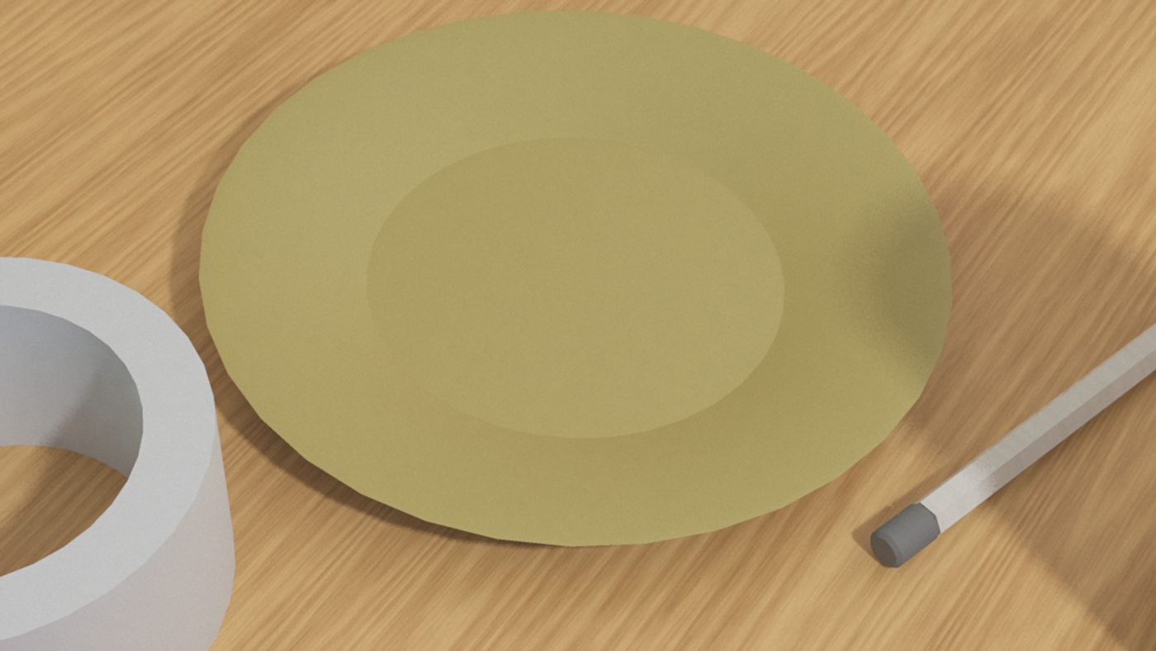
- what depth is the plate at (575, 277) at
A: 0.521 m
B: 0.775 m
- A
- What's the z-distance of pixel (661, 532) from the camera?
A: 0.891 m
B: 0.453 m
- B
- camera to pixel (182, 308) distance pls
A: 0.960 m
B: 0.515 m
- B
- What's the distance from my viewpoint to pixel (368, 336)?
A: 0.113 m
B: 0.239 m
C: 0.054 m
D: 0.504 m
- D
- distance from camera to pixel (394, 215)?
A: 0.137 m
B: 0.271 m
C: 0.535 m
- C
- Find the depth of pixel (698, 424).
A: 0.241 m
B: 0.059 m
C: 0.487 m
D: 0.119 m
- C
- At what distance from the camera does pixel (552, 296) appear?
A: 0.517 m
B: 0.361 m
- A
